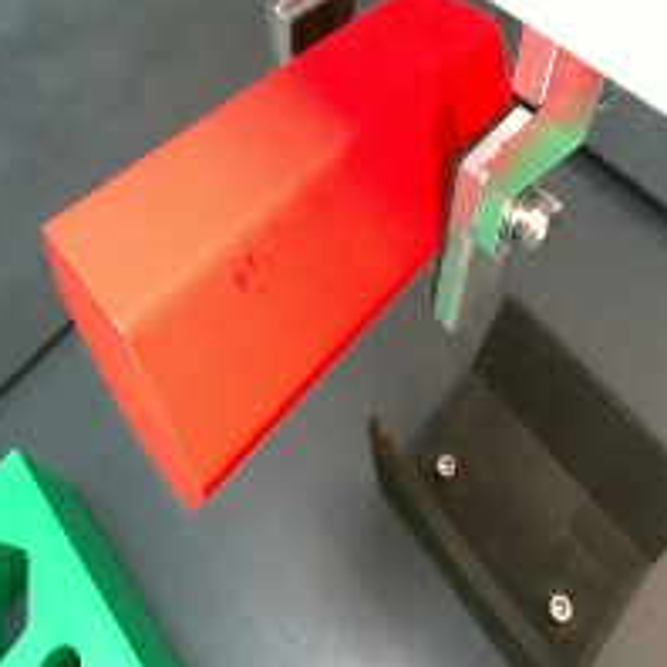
(1) Find the real distance, not the image one, between the spot at (x=611, y=247) and the spot at (x=126, y=496). In centimeters, please. Leave out the unit.
Solution: 32.5
(2) Tell me how far into the scene the spot at (x=126, y=496) sits, measured from the camera. In centimeters, please. Leave out the unit.
Solution: 32.1
(3) the depth at the spot at (x=264, y=183)? In centimeters, please. Leave out the unit.
Solution: 10.0
(4) How far do you reckon the spot at (x=631, y=608) is from the spot at (x=314, y=153)? In centimeters, please. Leave out the unit.
Solution: 25.2
(5) In three-dimensional space, how far apart are the spot at (x=264, y=183) and the spot at (x=8, y=314)? In centimeters, please. Leave out the unit.
Solution: 32.2
(6) How far back from the lens is the spot at (x=631, y=608)? In centimeters, please. Leave out the unit.
Solution: 25.8
(7) What's the depth of the spot at (x=314, y=153) in this frame? In centimeters, please. Leave out the unit.
Solution: 10.5
